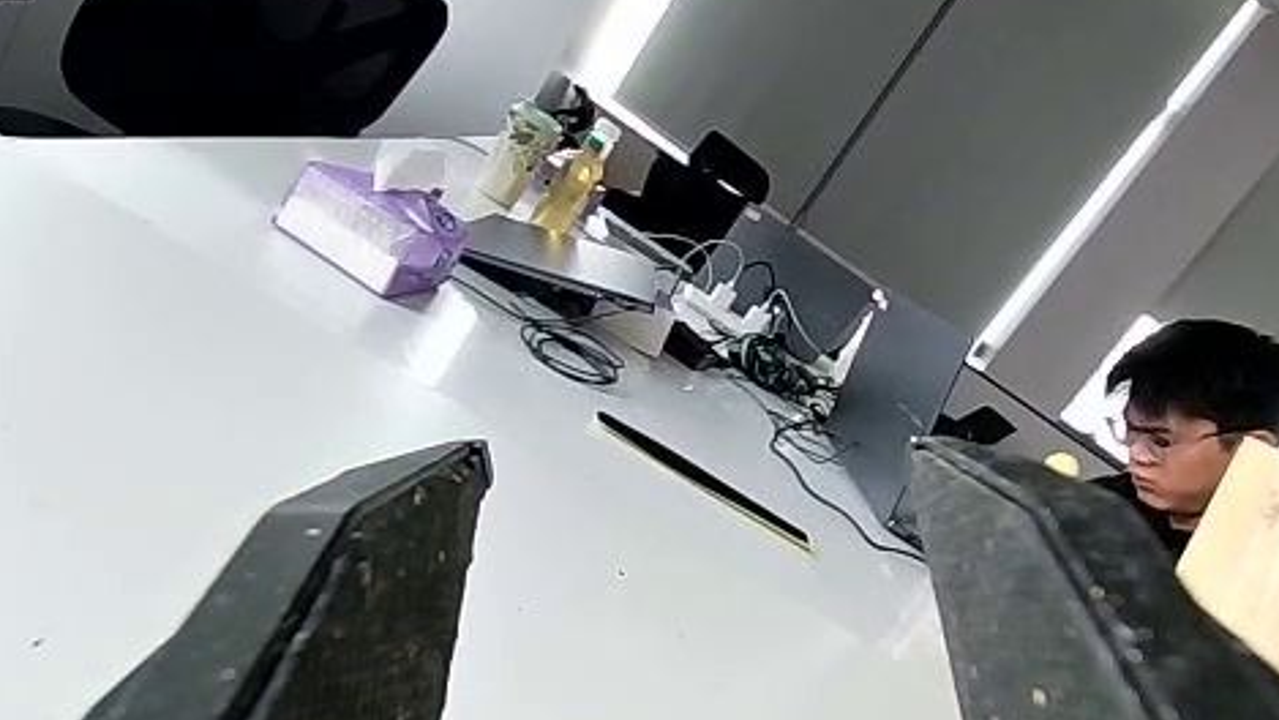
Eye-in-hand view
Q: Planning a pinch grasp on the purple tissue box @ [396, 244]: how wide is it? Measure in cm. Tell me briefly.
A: About 6.7 cm.
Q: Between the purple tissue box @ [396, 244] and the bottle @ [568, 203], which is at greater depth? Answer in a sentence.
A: That's the bottle.
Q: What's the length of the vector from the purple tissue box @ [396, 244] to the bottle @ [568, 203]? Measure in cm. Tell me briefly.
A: Around 61.2 cm, point to point.
